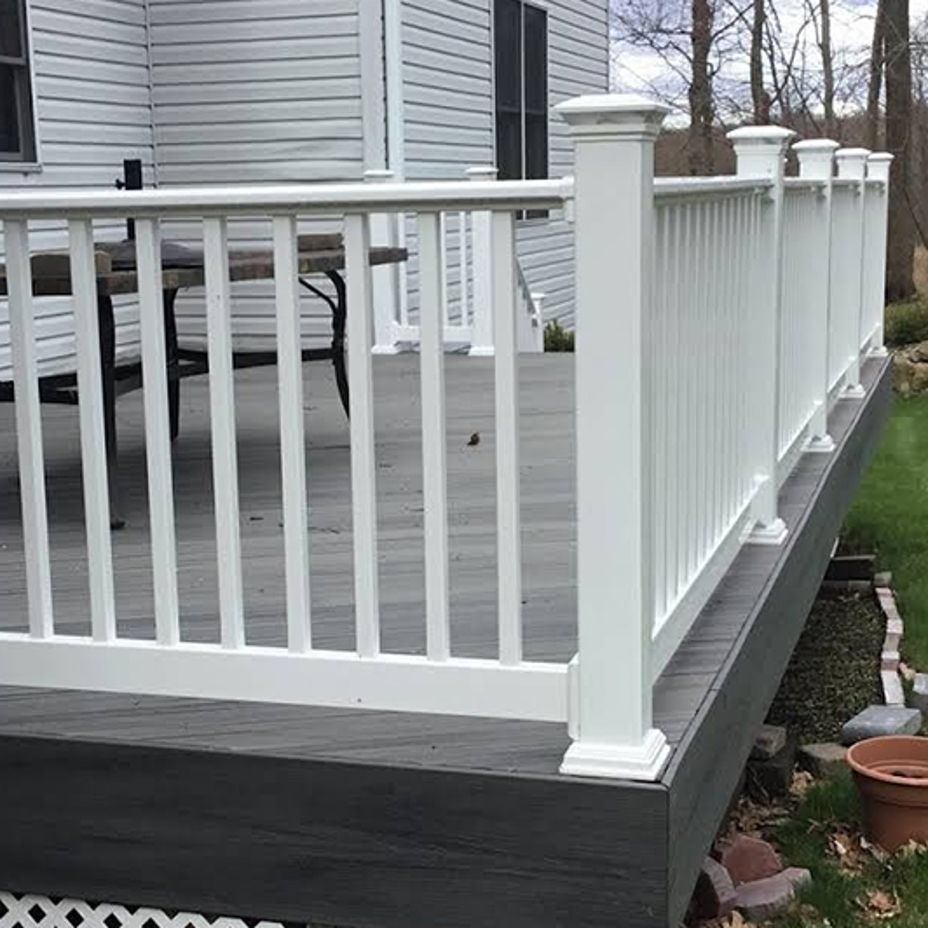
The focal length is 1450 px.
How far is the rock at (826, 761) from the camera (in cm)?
427.3
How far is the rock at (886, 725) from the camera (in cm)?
427.7
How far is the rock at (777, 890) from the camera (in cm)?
337.3
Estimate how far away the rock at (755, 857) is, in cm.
353.3
